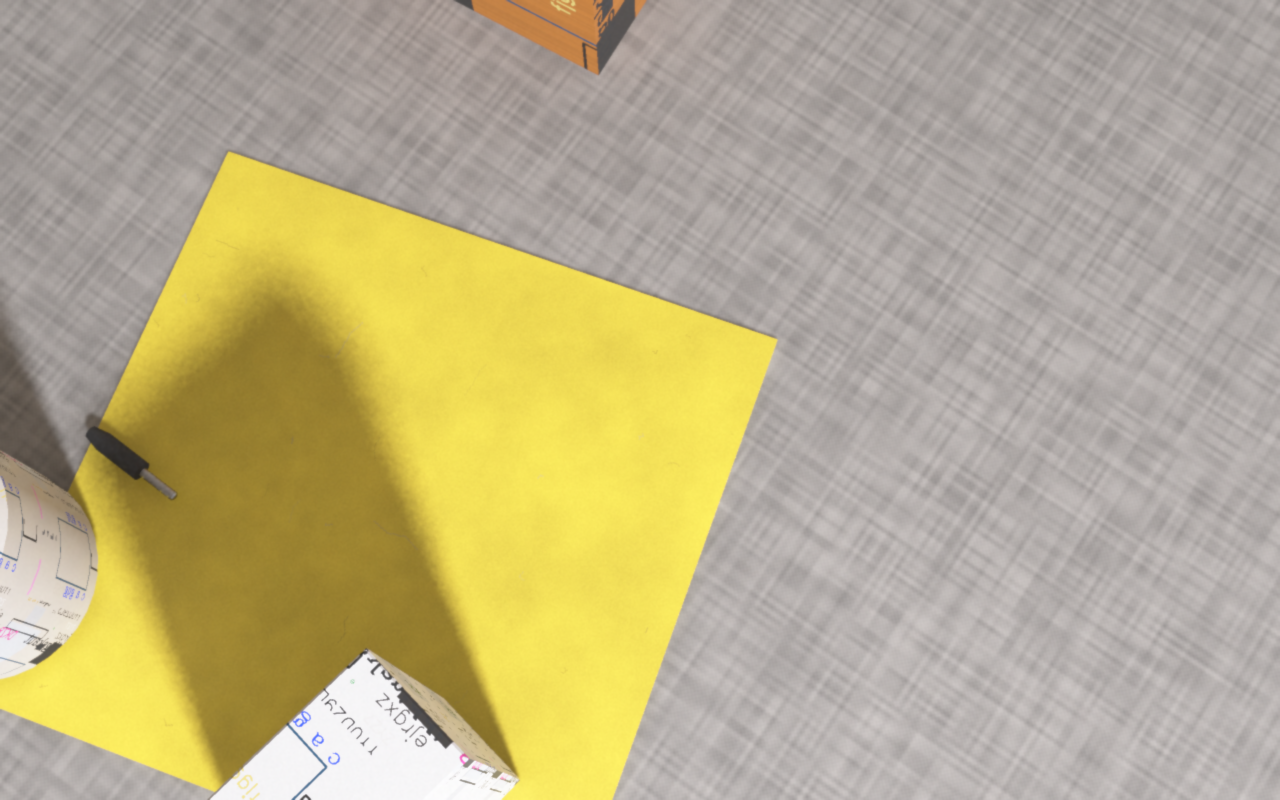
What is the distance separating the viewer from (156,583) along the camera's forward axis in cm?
63.1

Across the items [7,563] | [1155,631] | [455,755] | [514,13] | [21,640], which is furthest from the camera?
[514,13]

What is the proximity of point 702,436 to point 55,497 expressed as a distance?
25.3cm

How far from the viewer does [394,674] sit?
46.7cm

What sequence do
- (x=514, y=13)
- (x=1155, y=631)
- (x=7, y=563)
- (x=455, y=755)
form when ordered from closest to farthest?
(x=455, y=755)
(x=7, y=563)
(x=1155, y=631)
(x=514, y=13)

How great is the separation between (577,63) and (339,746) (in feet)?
1.150

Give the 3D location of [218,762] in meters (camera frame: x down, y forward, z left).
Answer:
(0.141, 0.612, 0.163)

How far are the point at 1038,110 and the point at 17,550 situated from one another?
0.448 m

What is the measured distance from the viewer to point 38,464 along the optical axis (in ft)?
2.121

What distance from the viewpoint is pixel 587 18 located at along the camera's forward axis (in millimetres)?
645

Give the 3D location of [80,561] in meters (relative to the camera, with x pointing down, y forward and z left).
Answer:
(0.062, 0.608, 0.216)

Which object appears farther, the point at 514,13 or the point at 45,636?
the point at 514,13

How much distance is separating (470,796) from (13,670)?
8.20 inches

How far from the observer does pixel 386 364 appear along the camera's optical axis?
2.147 feet

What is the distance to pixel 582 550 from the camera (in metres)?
0.633

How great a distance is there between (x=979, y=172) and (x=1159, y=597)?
0.632 feet

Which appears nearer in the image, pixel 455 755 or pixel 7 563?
pixel 455 755

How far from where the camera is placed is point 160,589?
2.068 feet

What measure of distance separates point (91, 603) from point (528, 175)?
25.1cm

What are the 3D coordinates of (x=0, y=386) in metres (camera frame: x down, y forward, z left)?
(-0.006, 0.656, 0.266)

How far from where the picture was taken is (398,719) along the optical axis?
1.468ft

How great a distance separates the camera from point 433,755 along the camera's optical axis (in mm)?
445

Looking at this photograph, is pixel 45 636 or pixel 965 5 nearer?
pixel 45 636
